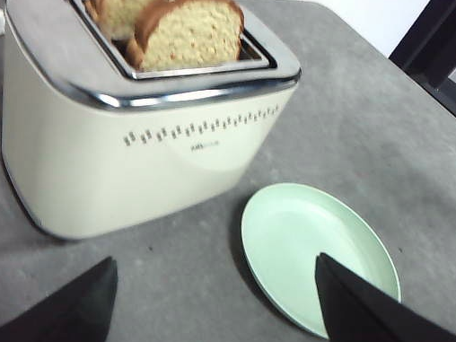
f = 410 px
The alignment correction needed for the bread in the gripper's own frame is 0.9 inches to the left and 2.3 inches up.
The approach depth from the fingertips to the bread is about 9.4 inches.
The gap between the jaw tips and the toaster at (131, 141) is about 7.6 inches.
